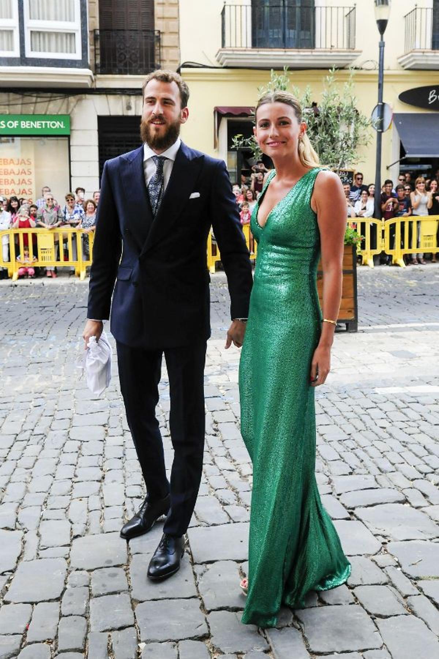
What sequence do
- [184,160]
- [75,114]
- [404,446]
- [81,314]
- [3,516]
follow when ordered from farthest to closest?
[75,114]
[81,314]
[404,446]
[3,516]
[184,160]

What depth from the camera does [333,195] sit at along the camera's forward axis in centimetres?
287

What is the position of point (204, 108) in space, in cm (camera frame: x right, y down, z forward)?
(-42, -612, 2119)

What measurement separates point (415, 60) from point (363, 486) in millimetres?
19116

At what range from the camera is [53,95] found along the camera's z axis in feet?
67.4

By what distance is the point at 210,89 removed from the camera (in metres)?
21.1

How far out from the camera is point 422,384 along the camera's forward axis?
258 inches

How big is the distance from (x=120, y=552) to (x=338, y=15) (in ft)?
67.1

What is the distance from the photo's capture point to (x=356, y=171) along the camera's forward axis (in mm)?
21266

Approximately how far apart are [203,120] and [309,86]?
3125mm

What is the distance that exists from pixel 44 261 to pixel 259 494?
1317 cm

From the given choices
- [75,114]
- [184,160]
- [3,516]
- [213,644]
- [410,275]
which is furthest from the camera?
[75,114]

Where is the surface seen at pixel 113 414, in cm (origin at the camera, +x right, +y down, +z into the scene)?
(-81, 65, 588)

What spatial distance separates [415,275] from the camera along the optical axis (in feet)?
49.0

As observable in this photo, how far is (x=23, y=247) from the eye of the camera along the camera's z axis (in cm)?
1541

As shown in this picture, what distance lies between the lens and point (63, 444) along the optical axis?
17.0 ft

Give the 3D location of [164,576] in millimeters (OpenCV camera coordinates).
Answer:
(-237, 1061, 3283)

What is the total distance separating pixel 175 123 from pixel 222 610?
2039 mm

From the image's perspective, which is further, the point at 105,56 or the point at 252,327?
the point at 105,56

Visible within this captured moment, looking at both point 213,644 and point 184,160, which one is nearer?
point 213,644

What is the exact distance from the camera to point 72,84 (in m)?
20.2

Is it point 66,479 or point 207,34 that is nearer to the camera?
point 66,479

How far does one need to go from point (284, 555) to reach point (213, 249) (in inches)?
501
